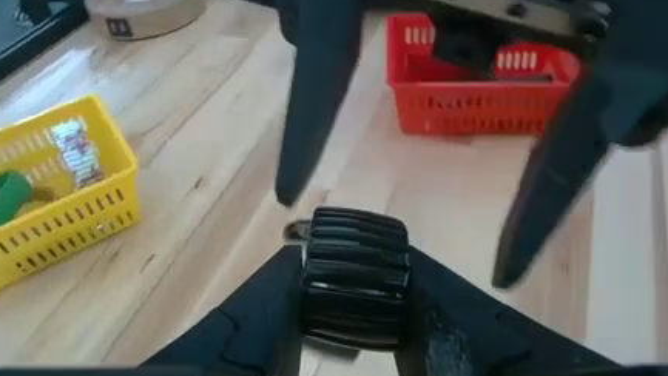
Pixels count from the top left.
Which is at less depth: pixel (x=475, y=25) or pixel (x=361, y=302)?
Pixel (x=361, y=302)
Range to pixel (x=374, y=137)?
42.0 cm
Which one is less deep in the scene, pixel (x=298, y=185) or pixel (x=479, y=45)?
Pixel (x=298, y=185)
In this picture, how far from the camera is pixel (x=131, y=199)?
34.1 cm
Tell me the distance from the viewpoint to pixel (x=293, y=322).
8.1 cm
